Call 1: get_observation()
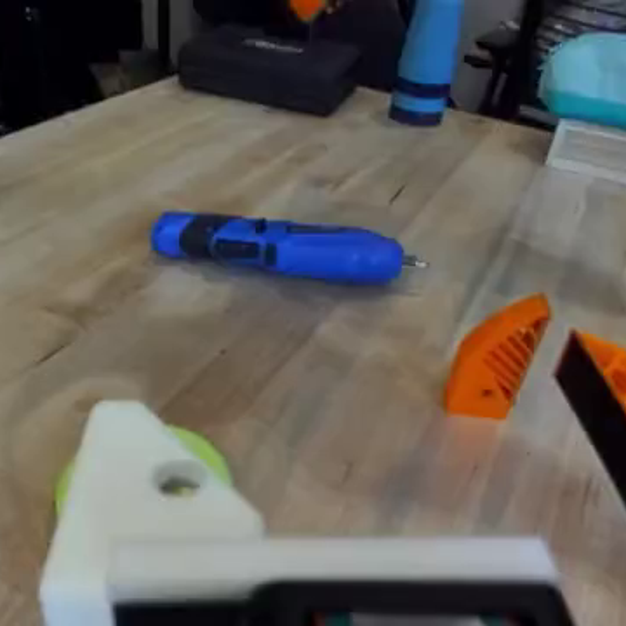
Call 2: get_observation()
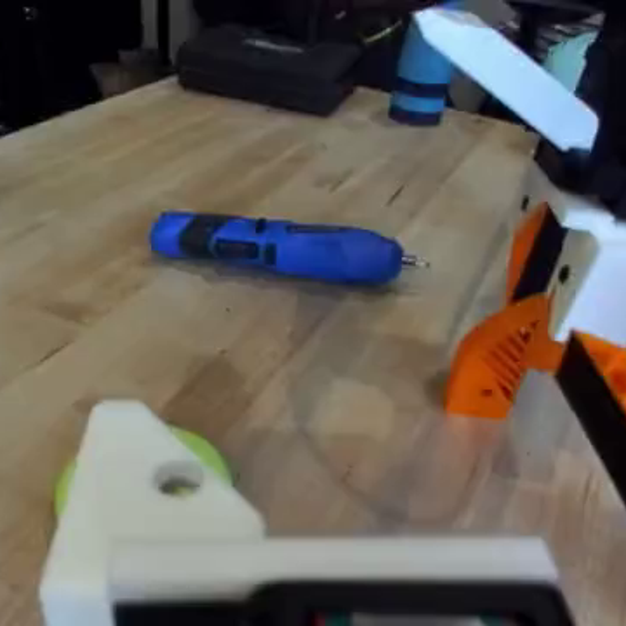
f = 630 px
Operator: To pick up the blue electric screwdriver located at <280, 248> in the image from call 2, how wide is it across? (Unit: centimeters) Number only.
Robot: 4.3
